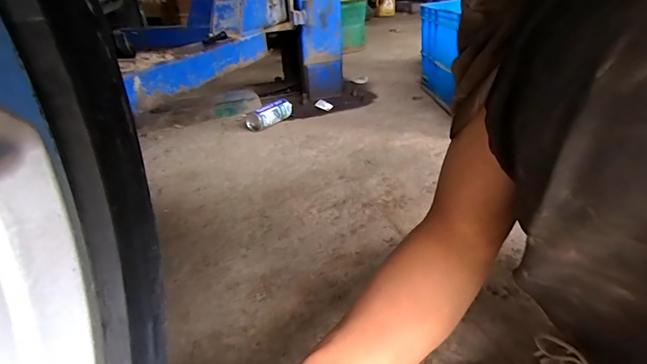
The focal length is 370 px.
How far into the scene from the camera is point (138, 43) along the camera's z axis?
5.862 ft

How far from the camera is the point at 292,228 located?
0.690 meters

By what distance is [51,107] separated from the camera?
12.3 centimetres

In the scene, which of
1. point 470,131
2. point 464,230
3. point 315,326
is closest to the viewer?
point 470,131

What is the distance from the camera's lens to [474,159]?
260mm

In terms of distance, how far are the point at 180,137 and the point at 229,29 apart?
1.262 feet

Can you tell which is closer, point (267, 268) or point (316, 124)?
point (267, 268)

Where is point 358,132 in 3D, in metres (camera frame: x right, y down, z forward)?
(0.108, -0.152, 1.123)

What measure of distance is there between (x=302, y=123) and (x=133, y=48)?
1099 millimetres

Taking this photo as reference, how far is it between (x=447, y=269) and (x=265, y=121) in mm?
971

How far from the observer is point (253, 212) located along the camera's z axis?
748 mm

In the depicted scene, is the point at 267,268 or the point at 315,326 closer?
the point at 315,326

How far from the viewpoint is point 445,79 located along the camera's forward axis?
129.6 centimetres

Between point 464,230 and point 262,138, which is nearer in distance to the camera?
point 464,230

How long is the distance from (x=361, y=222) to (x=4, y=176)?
2.000 ft

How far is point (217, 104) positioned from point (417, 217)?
0.988 meters

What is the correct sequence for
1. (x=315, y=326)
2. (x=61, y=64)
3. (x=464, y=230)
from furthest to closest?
(x=315, y=326), (x=464, y=230), (x=61, y=64)

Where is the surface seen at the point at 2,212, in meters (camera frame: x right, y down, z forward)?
(-0.098, 0.009, 0.112)

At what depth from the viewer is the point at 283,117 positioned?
4.123 feet

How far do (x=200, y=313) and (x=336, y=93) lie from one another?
1.077m

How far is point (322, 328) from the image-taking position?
488 millimetres

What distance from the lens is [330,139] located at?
1093 millimetres

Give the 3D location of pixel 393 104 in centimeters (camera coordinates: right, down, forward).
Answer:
(26.1, -28.7, 136.0)
